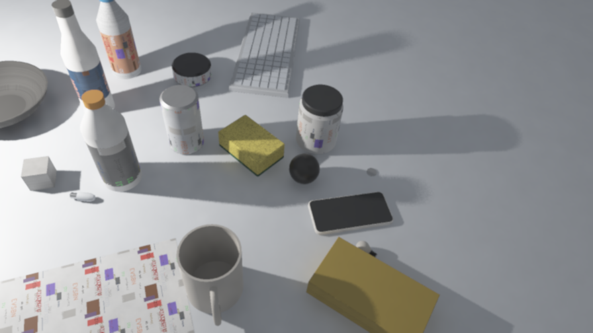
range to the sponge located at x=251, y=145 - 808 mm
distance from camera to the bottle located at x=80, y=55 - 769 mm
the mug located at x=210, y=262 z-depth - 691 mm
